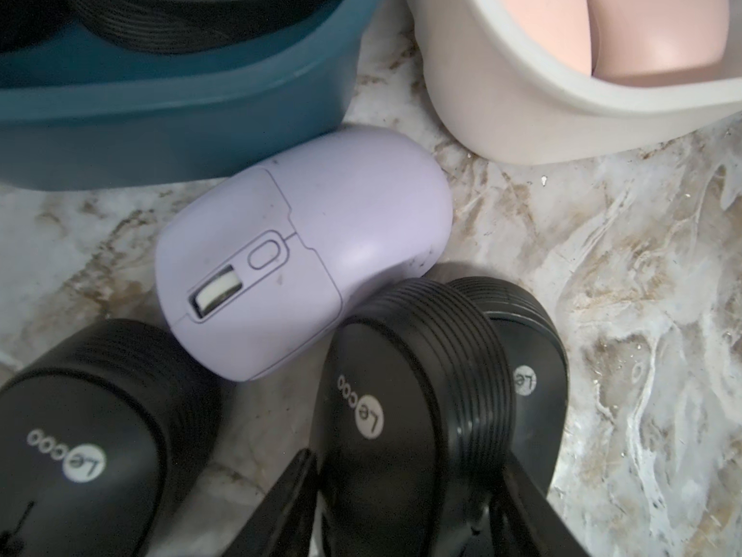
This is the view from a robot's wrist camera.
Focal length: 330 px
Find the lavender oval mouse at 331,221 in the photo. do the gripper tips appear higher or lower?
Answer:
lower
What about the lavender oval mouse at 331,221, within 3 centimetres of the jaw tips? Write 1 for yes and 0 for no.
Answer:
0
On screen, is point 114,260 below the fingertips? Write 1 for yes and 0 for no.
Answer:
0
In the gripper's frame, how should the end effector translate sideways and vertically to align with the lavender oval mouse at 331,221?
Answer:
left 1.9 centimetres / up 5.8 centimetres
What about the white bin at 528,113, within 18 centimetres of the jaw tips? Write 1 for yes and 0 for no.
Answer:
1
